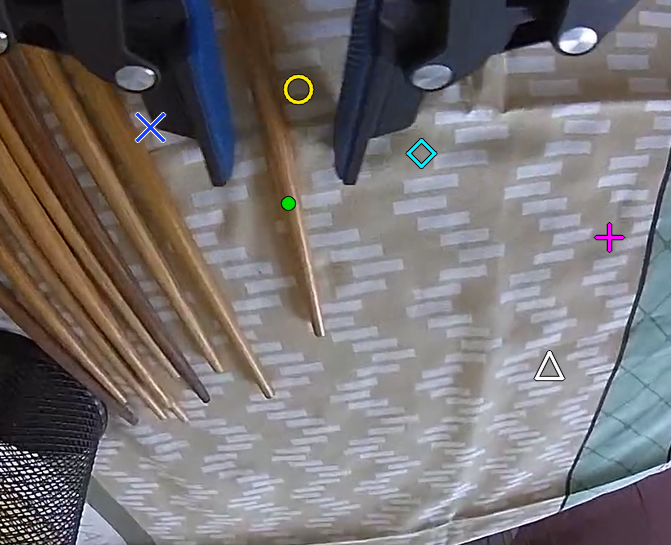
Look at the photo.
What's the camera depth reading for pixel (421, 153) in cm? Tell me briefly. Pixel (421, 153) is at a depth of 13.2cm.
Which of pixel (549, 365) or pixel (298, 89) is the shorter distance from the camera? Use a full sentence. Pixel (549, 365) and pixel (298, 89) differ in depth, and the closer of them is pixel (298, 89).
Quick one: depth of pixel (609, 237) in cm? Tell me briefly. By my estimate, pixel (609, 237) is 15.4cm from the camera.
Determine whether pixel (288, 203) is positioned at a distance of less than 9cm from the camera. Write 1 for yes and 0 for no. 0
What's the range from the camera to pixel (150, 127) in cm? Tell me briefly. Pixel (150, 127) lies at roughly 12.0cm from the camera.
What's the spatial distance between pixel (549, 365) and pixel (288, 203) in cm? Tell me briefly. Going straight from pixel (549, 365) to pixel (288, 203) covers 13.3cm.
